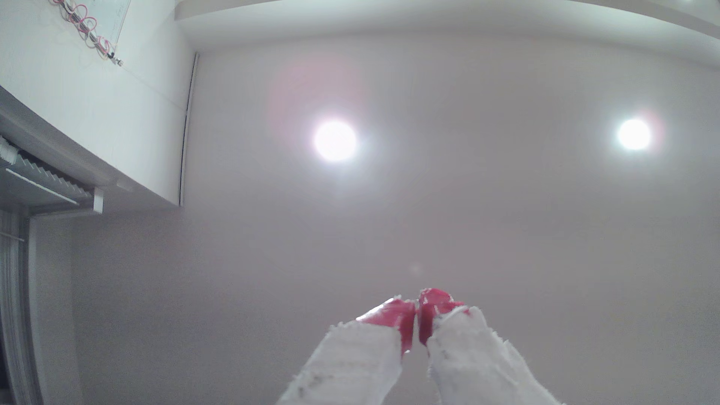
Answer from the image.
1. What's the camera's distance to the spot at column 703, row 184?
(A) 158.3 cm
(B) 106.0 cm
B
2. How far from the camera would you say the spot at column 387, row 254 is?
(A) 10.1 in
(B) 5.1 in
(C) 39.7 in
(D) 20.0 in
C
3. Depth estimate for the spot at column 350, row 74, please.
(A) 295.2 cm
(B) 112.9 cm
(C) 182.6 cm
B
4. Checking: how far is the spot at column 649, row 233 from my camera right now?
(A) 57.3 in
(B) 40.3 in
B
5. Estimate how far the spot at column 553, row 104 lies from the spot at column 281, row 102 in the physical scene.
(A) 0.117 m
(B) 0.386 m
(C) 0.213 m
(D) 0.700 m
D
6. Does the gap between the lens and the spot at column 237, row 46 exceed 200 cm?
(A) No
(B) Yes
A
